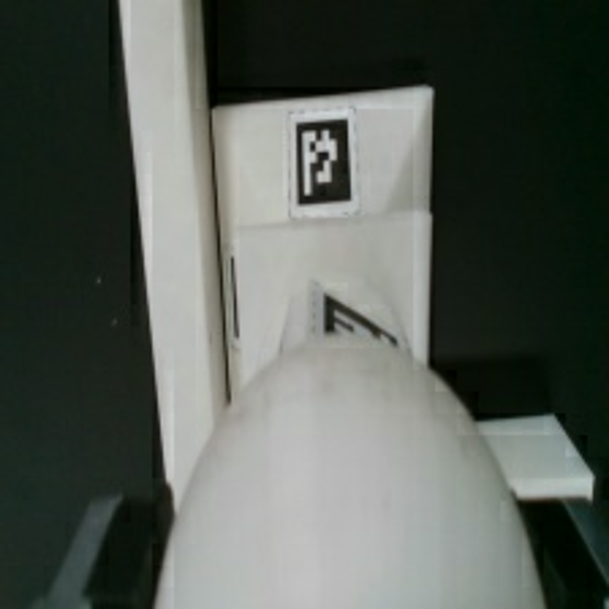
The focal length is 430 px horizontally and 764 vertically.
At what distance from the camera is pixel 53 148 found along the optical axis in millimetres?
180

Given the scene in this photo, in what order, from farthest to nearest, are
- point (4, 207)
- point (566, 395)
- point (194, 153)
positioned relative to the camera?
point (566, 395) → point (4, 207) → point (194, 153)

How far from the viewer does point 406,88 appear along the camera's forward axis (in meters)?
0.177

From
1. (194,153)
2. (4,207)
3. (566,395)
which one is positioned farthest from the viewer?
(566,395)

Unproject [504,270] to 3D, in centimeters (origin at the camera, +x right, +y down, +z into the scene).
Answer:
(8.8, -0.7, 19.4)

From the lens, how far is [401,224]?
123 mm

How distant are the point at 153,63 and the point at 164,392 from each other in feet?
0.228

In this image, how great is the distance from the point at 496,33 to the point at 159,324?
0.149m

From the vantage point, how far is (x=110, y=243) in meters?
0.188

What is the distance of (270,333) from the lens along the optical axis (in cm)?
12.7

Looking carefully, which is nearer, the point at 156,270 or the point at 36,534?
the point at 156,270

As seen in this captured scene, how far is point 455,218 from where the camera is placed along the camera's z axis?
0.189 meters

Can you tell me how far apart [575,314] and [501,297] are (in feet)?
0.114

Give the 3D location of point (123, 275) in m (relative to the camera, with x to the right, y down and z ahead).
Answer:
(-0.082, -0.006, 0.191)

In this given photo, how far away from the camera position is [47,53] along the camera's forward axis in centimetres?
17.3

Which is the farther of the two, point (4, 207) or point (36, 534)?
point (36, 534)

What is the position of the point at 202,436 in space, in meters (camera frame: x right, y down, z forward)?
(-0.043, 0.031, 0.172)

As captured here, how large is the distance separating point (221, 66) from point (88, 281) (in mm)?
80

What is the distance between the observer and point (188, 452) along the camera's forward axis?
6.84 inches

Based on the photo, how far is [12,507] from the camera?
0.209 m

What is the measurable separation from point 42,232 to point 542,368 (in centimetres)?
22.8

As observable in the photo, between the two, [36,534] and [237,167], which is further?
[36,534]

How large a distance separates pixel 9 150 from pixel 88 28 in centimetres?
4.6
